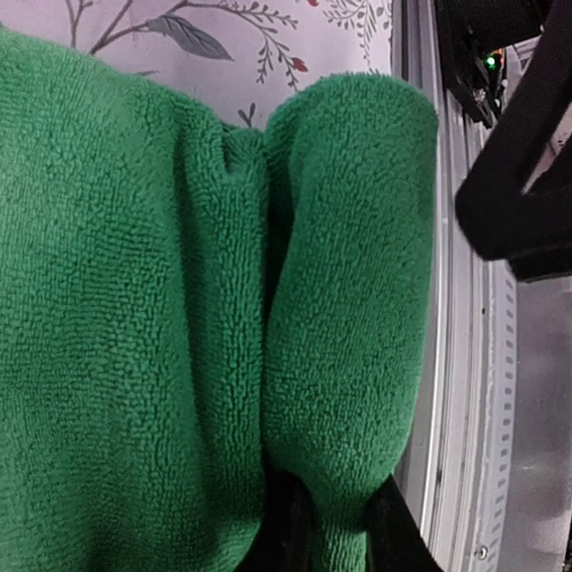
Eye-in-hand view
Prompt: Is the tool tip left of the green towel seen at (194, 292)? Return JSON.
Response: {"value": false}

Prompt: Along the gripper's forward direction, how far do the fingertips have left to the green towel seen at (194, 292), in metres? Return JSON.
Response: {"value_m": 0.007}

